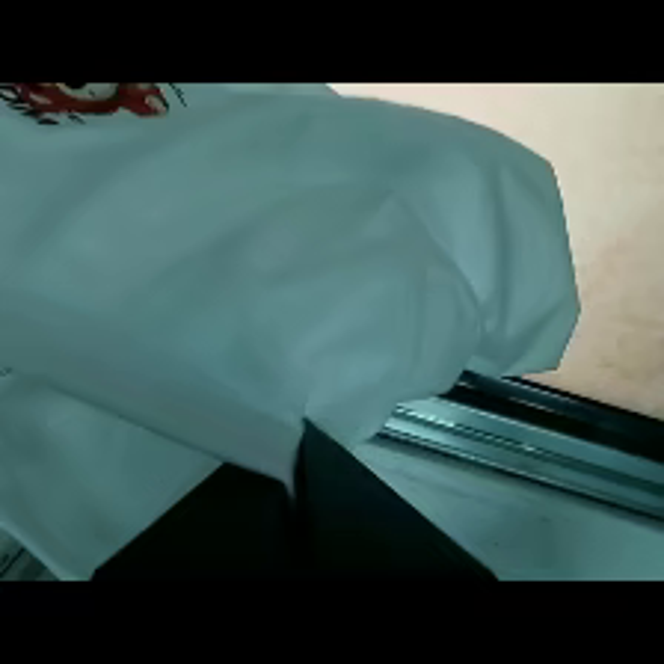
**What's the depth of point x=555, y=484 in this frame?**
44.6 centimetres

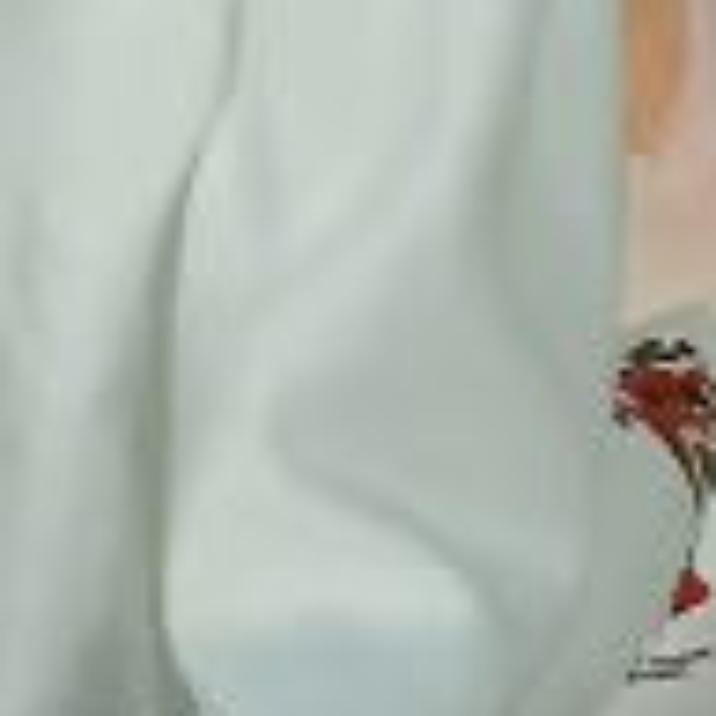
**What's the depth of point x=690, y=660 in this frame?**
41.9 centimetres

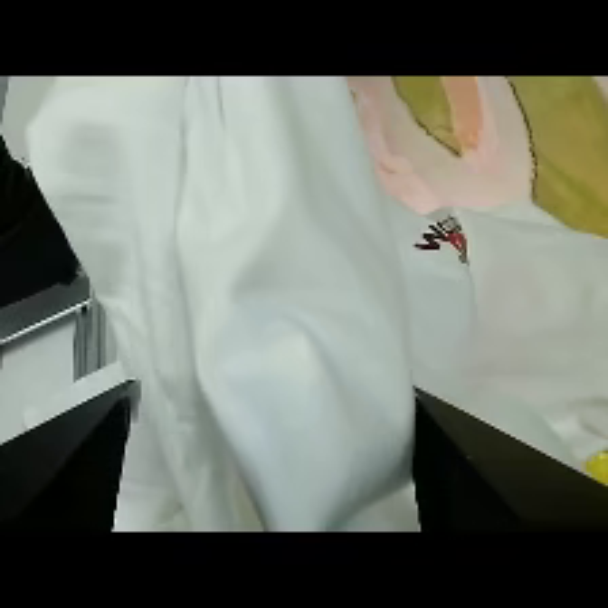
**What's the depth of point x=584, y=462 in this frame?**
33.1 centimetres

